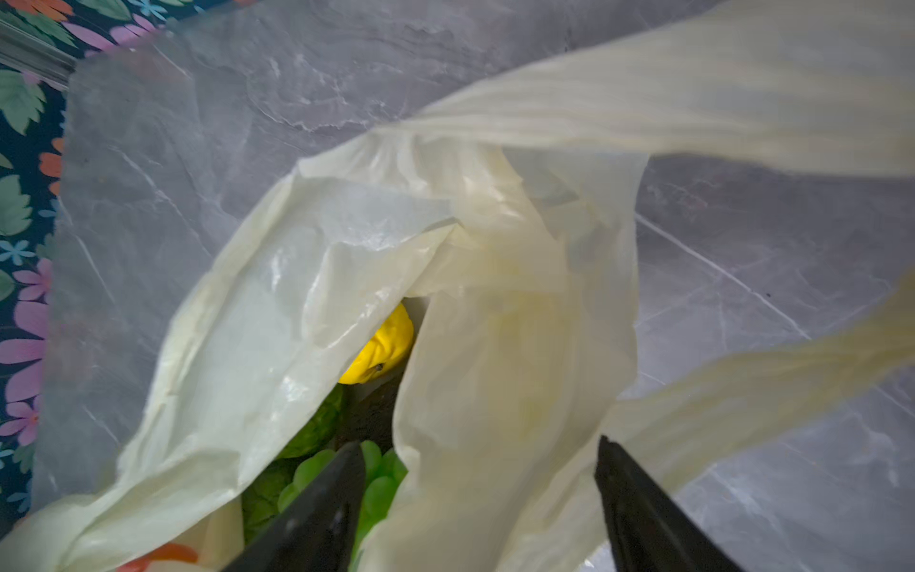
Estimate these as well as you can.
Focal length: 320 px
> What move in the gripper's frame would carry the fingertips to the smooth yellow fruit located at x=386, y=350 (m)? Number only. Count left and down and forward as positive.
(0.061, 0.053, 0.115)
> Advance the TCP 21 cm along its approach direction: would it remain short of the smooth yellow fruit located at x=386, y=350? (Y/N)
N
